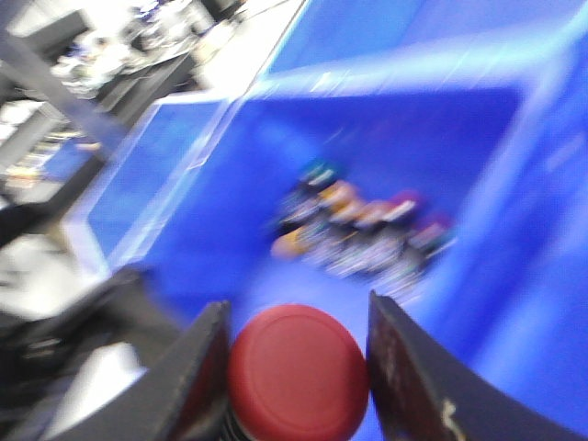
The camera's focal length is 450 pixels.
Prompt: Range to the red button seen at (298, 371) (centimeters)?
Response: Roughly 10.5cm.

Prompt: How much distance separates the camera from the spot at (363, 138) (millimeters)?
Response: Approximately 482mm.

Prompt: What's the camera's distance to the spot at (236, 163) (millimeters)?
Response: It's 566mm away.

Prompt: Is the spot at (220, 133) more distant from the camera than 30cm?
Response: yes

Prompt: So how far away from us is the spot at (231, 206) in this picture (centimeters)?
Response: The camera is 56.9cm from the spot at (231, 206).

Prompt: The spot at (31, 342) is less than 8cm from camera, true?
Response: no

